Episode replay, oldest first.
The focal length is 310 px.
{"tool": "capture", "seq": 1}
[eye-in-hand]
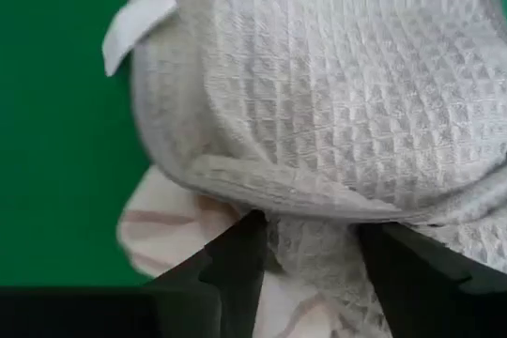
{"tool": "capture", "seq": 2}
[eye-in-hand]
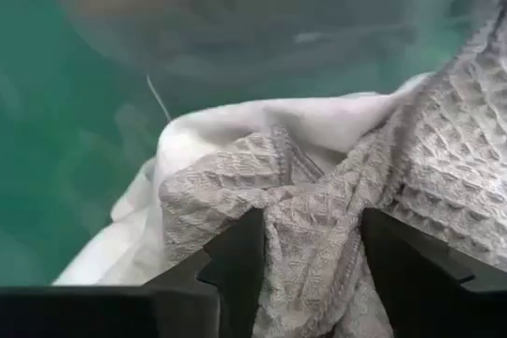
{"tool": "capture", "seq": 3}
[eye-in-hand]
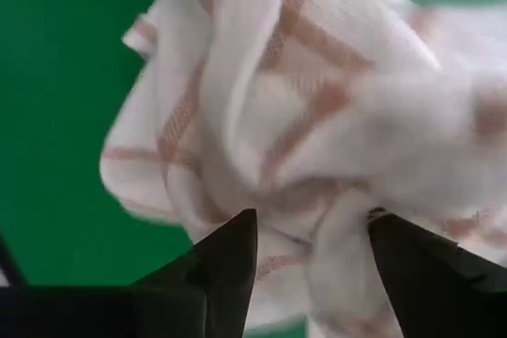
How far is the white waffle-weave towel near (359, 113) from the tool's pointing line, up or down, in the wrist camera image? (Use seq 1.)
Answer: Should be 4 cm up.
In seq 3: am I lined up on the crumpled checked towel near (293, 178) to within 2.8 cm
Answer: yes
